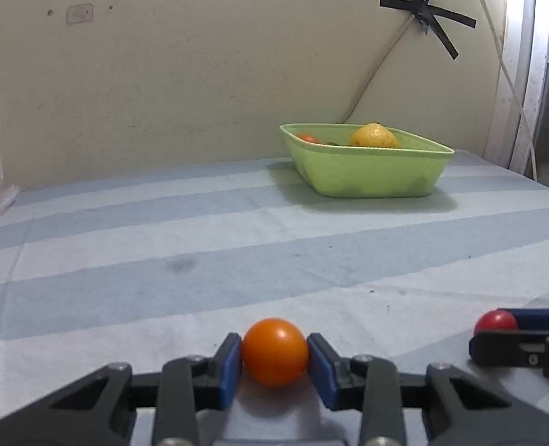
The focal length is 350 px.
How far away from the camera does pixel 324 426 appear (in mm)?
132

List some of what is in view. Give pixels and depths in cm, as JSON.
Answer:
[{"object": "yellow lemon", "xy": [372, 135], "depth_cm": 42.0}, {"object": "green basket", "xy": [370, 168], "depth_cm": 33.7}, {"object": "small orange fruit", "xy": [275, 351], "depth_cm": 13.6}]

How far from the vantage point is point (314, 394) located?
0.148 meters

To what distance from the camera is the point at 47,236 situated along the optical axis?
0.274 metres

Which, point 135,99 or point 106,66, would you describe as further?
point 135,99

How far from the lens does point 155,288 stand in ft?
0.702

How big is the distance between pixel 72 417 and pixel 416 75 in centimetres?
64.9

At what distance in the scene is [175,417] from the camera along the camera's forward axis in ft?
0.219

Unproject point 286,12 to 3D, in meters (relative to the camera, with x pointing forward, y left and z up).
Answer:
(0.433, -0.016, 0.298)

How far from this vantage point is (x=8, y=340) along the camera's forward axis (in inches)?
6.28

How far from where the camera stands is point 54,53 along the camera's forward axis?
0.343 meters

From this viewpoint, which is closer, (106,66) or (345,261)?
(345,261)

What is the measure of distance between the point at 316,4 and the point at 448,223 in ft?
1.177

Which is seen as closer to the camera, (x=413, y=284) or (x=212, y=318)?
(x=212, y=318)

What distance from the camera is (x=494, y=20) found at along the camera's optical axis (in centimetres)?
55.2

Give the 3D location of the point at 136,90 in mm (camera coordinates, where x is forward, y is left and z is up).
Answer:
(410, 177, 176)

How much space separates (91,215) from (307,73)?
0.353 meters

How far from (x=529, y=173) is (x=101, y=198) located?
82.9cm
